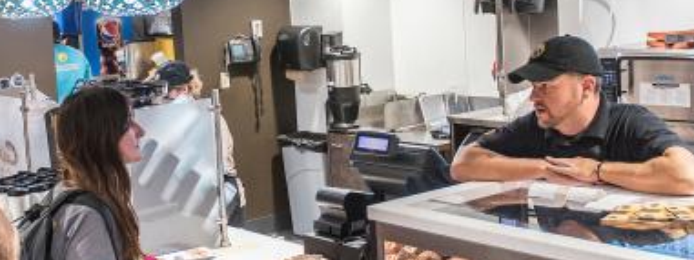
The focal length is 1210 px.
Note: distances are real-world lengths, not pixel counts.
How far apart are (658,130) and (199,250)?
214 centimetres

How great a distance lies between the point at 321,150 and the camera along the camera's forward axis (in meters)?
8.97

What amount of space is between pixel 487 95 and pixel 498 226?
5.44 metres

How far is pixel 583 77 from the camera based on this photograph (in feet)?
12.6

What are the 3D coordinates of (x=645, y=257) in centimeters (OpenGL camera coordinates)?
(63, -27, -251)

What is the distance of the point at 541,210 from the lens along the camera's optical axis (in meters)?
3.05

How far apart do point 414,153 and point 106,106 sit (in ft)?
3.35

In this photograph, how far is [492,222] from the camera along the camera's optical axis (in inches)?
115

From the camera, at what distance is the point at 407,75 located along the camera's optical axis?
8.99 metres

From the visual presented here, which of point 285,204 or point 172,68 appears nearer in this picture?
point 172,68

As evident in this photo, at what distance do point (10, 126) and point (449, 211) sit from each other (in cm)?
392

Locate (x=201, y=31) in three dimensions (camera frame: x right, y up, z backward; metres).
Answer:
(-1.09, 0.74, -9.19)

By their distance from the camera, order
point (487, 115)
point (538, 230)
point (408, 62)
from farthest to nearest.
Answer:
point (408, 62)
point (487, 115)
point (538, 230)

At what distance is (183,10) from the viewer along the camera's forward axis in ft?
29.8

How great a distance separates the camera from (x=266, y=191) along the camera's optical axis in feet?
31.8

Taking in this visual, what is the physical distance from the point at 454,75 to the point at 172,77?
203 centimetres

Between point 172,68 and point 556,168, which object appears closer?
point 556,168

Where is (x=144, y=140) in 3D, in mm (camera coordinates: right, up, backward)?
(-845, -47, -5114)

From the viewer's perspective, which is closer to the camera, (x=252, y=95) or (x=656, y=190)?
(x=656, y=190)

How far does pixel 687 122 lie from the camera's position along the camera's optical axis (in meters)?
6.21

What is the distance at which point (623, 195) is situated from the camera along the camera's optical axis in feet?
10.5

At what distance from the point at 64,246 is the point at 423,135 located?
5196 mm

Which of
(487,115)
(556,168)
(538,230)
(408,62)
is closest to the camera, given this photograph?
(538,230)
